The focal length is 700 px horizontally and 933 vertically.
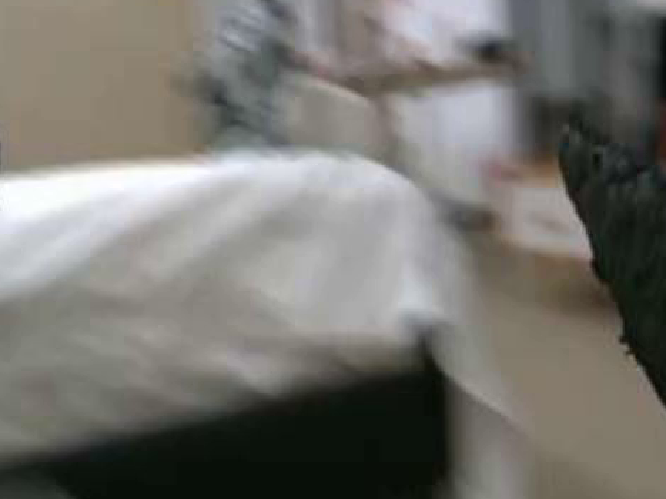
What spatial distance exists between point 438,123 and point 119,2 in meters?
2.032

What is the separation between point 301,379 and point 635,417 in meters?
1.111

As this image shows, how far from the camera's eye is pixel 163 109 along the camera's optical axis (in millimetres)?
3740

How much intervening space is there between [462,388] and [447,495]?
14.2 cm

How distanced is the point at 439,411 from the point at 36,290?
22.00 inches

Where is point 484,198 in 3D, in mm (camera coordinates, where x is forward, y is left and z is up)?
(4298, -875, 237)

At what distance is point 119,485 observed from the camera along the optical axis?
2.724ft

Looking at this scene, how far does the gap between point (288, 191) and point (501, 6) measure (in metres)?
3.742

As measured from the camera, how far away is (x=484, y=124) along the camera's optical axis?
4302 millimetres

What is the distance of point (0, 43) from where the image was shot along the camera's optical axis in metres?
3.345

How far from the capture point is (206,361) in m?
0.854

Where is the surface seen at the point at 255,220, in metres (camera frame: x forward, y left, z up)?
(0.896, 0.101, 0.029)

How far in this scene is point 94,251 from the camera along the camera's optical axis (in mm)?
791

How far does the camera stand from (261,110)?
2.826 meters

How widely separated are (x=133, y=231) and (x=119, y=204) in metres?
0.032

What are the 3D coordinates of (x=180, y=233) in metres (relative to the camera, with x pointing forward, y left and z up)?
(0.854, 0.192, 0.015)

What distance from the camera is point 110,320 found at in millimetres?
805

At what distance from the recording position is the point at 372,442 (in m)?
0.970
